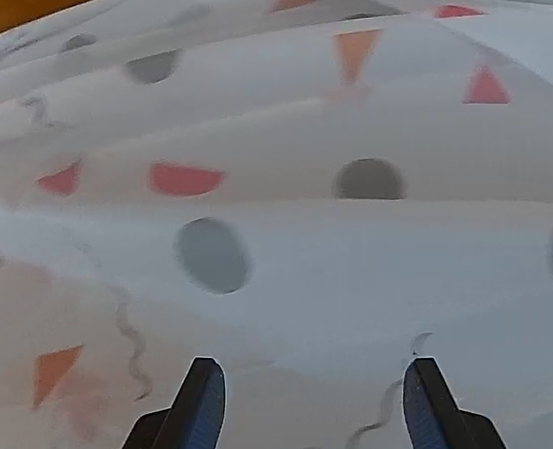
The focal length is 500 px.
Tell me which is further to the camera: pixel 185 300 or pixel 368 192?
pixel 368 192

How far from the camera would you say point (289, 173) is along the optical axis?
0.24 m

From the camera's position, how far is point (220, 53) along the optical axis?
9.65 inches

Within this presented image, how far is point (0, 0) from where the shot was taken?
31.3 centimetres

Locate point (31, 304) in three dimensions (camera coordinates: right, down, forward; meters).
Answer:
(-0.121, 0.038, 0.223)

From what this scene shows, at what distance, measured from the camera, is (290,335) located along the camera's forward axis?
18.7cm

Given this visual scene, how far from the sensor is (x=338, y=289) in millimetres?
176

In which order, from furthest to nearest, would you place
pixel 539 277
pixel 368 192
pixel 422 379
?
pixel 368 192, pixel 539 277, pixel 422 379

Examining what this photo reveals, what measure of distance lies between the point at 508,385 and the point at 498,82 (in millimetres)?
156

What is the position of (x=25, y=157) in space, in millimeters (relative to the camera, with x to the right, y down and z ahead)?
(-141, -38, 254)

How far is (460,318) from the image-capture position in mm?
163

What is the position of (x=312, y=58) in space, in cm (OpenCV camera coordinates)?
(1.8, -8.5, 24.6)

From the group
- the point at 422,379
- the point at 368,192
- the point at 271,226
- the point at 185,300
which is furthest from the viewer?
the point at 368,192

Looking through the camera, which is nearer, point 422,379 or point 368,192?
point 422,379

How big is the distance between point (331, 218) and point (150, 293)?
86 millimetres

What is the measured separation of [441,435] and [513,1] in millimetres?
257

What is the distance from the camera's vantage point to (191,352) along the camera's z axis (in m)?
0.20

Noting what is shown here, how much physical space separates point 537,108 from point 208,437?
0.741 ft

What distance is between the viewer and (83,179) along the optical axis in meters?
0.24

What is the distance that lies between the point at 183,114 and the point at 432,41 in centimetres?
13.5

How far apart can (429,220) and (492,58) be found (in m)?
0.13

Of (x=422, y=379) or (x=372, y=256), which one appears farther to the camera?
(x=372, y=256)

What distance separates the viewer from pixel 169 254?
0.20 meters
